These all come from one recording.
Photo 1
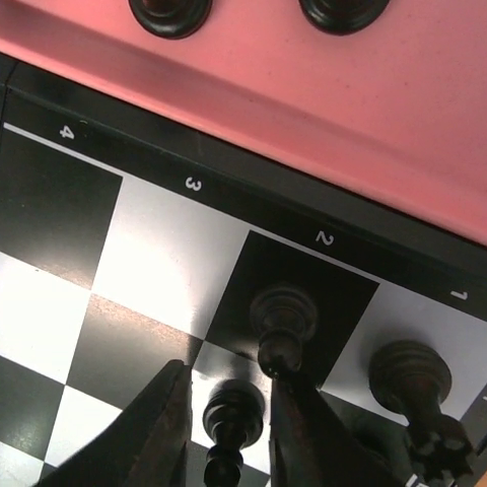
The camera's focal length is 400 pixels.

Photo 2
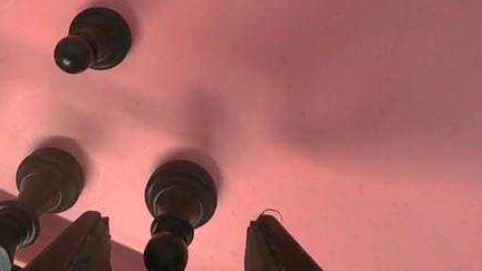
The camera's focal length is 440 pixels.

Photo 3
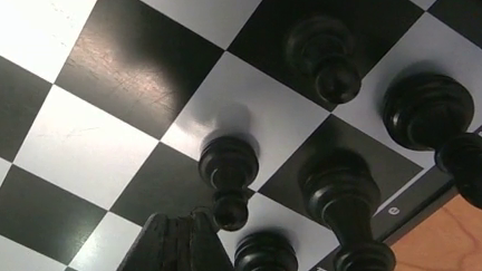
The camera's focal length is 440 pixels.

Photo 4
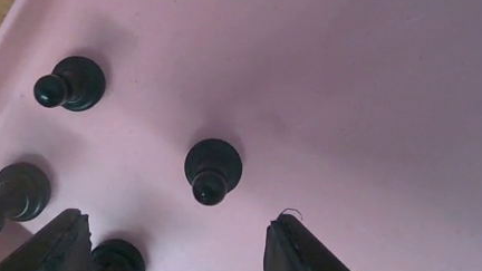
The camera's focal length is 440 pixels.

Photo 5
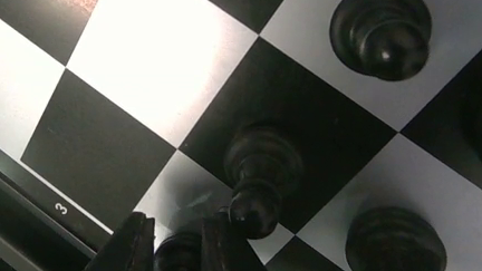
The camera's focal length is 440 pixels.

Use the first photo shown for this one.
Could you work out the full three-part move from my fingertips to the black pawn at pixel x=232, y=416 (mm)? 1 millimetre left / 9 millimetres down / 2 millimetres back.
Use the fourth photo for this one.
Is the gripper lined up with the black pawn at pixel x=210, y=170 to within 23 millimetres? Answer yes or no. Yes.
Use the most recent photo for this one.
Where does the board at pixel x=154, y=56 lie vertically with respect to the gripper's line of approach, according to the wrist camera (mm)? 37 millimetres up.
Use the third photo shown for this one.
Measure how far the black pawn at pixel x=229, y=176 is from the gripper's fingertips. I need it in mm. 22 millimetres.
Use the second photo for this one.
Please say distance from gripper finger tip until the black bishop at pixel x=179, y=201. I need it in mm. 15 millimetres.
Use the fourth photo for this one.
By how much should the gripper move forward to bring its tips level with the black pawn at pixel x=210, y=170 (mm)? 15 millimetres.
